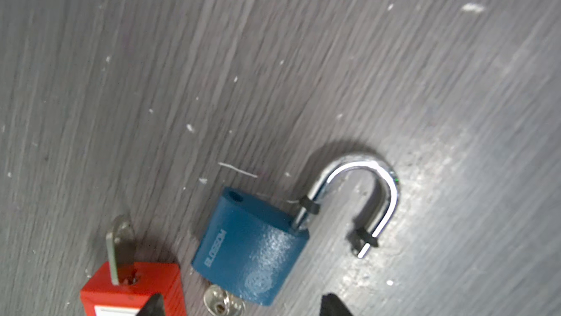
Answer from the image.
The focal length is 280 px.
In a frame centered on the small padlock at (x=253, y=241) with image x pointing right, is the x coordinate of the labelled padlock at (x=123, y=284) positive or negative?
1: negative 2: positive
1: negative
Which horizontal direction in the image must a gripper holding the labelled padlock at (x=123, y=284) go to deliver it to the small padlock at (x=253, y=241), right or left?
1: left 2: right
2: right
